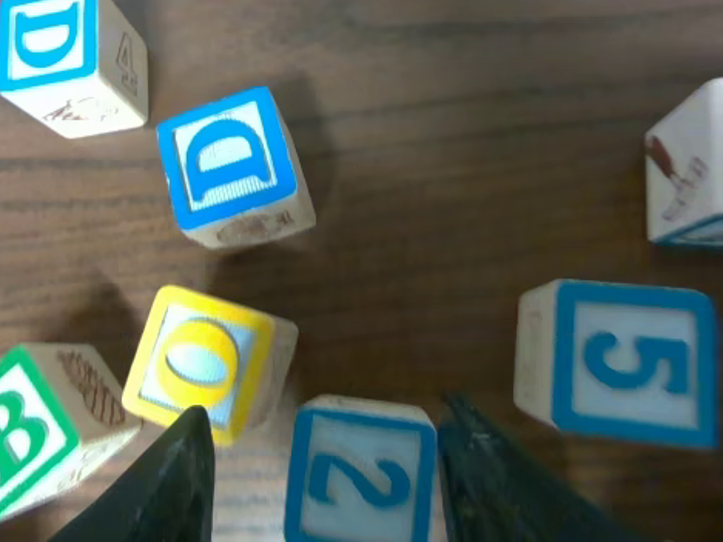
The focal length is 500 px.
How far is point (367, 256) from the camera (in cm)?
14.0
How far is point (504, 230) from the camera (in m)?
0.135
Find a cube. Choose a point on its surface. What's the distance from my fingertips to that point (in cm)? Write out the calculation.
Where the fingertips would meet: pixel (310, 446), depth ≈ 9.5 cm
Cube: pixel (615, 350), depth ≈ 9.6 cm
Forward = object depth − fingertip depth = 9.6 − 9.5 = 0.1 cm
Right of the fingertips ≈ 5.9 cm
Down from the fingertips ≈ -1.8 cm
Total distance = √(forward² + right² + down²) = √(0.1² + 5.9² + (-1.8)²) = 6.2 cm
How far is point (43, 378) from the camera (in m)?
0.118
